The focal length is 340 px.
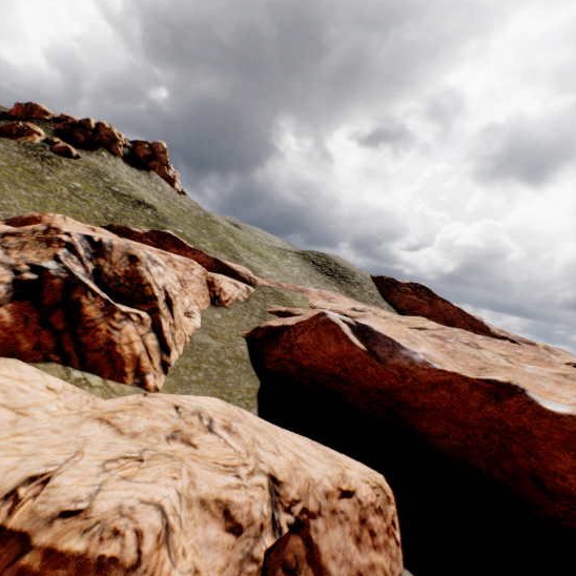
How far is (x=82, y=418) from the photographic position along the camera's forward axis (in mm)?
10722

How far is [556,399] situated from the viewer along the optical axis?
64.6 ft

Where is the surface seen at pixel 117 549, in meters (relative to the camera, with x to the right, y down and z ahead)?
(-3.49, 5.33, 6.80)

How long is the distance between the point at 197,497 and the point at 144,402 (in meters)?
4.63

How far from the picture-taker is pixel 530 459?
19010mm

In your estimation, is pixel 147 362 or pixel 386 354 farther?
pixel 386 354

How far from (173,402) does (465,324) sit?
6235 centimetres

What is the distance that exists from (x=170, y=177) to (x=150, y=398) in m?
68.2

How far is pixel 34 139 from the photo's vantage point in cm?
4997

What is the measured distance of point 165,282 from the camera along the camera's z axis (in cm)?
2094

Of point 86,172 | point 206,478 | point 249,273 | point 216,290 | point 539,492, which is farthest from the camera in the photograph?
point 86,172

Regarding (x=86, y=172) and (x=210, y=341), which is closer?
(x=210, y=341)

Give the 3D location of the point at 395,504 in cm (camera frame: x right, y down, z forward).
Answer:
(484, 977, 1555)

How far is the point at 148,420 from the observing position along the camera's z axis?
1141cm

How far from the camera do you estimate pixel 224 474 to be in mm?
10269

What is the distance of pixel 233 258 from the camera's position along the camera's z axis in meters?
46.8

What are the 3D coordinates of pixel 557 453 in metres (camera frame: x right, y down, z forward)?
(13.87, 8.54, 18.03)

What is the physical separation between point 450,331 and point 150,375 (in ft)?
83.8

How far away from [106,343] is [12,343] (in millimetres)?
3567

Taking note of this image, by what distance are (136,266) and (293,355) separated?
38.7 feet

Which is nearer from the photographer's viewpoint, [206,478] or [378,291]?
[206,478]

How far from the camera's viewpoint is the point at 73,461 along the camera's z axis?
8.55 meters

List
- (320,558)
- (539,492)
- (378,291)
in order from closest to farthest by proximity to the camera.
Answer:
(320,558) < (539,492) < (378,291)
